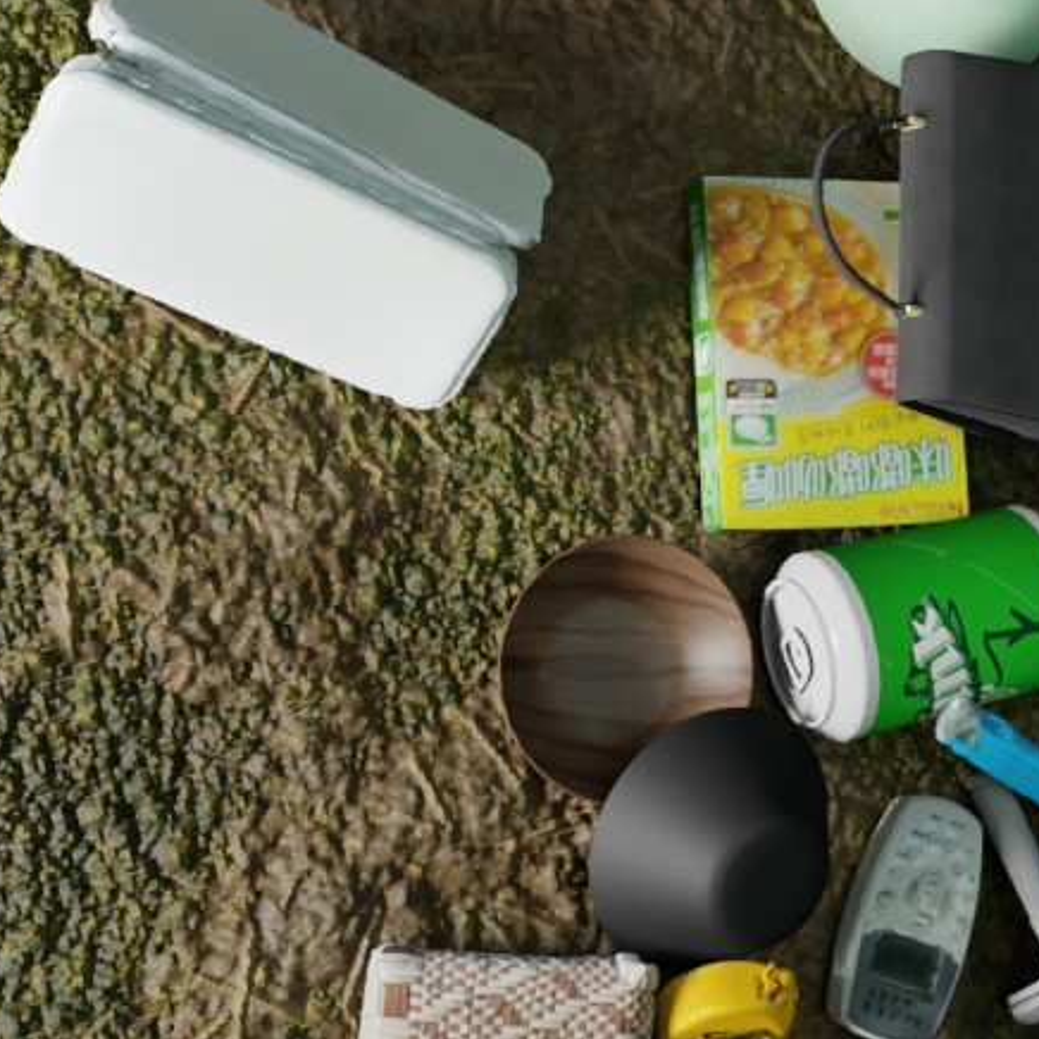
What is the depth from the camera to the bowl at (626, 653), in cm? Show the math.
Opposite edges: (509, 725), (728, 587)
Real span parallel to the image plane: about 11.6 cm
Span in pixels = sqrt((728 - 509)^2 + (725 - 587)^2) = 259 px
Focal length: about 2190 px
Distance from the camera = focal length * real span / span in pixels = 2190 * 11.6 / 259 = 98.1 cm
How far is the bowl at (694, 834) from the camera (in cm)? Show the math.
Opposite edges: (708, 711), (708, 961)
Real span parallel to the image plane: about 10.9 cm
Span in pixels = 961 - 711 = 250 px
Distance from the camera = focal length * real span / span in pixels = 2190 * 10.9 / 250 = 95.5 cm
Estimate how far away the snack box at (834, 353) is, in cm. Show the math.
Opposite edges: (829, 180), (827, 528)
Real span parallel to the image plane: about 16.7 cm
Span in pixels = sqrt((829 - 827)^2 + (528 - 180)^2) = 348 px
Distance from the camera = focal length * real span / span in pixels = 2190 * 16.7 / 348 = 105.1 cm
